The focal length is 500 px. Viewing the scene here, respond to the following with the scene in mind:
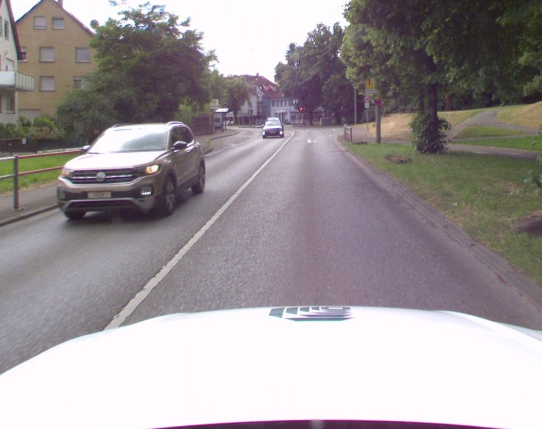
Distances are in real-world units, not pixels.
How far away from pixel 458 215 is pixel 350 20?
240 inches

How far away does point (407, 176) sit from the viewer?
11380 mm

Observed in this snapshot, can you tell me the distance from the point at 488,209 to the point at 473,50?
21.0 ft

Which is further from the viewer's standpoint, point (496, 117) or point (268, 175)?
point (496, 117)

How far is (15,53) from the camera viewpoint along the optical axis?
3828 cm

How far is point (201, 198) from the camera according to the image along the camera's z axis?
10211 mm

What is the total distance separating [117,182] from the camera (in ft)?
27.6

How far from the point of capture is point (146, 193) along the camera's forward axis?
847 cm

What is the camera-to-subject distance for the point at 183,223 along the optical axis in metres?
7.64

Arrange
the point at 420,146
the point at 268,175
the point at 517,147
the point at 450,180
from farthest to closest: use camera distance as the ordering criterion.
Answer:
1. the point at 517,147
2. the point at 420,146
3. the point at 268,175
4. the point at 450,180

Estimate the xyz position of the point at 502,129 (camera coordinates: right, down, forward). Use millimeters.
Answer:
(16125, -5779, 33218)

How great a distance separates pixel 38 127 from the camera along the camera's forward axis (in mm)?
35808

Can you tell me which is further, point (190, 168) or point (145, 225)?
point (190, 168)

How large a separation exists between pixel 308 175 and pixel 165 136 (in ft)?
14.4

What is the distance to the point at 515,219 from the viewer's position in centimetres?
587

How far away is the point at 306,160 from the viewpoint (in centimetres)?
1821

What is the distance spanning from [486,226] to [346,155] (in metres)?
14.1

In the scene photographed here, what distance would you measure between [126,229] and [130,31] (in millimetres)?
19453

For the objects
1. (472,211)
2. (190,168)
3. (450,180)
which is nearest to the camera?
(472,211)

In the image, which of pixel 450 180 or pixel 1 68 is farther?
pixel 1 68

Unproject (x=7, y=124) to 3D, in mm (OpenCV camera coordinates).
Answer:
(-16797, -5839, 32729)

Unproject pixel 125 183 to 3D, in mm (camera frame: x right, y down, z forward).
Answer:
(-2361, -538, 8446)

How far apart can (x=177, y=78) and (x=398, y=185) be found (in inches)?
658
